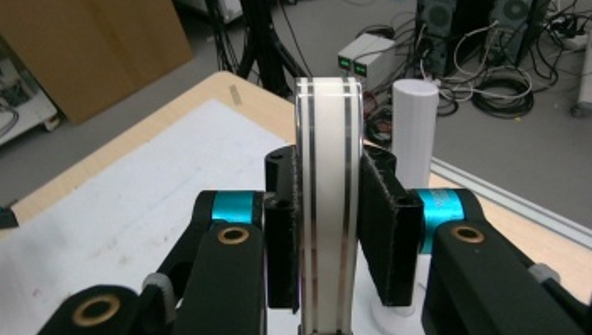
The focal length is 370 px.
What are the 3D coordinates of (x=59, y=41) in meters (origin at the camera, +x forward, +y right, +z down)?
(1.609, -1.068, -0.570)

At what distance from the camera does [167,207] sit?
486 millimetres

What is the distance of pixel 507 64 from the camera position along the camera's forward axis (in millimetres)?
1512

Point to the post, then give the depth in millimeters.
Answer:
[414,130], 187 millimeters

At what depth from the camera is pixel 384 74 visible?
5.209 feet

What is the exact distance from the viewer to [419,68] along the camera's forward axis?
158.4 centimetres

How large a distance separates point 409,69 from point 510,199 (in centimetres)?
73.7

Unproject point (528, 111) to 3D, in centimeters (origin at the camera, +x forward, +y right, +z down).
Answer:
(135.7, 86.0, -20.5)

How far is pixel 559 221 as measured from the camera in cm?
104.2

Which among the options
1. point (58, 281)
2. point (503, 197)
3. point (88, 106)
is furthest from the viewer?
point (88, 106)

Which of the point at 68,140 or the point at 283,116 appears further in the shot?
the point at 68,140

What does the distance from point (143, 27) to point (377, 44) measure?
1180 mm

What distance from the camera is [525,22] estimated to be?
136.5cm

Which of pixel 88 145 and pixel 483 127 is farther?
pixel 88 145

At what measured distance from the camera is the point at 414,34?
154.5 centimetres

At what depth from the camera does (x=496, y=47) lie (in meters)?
1.500

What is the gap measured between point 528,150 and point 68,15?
1.934 meters

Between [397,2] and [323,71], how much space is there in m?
0.744
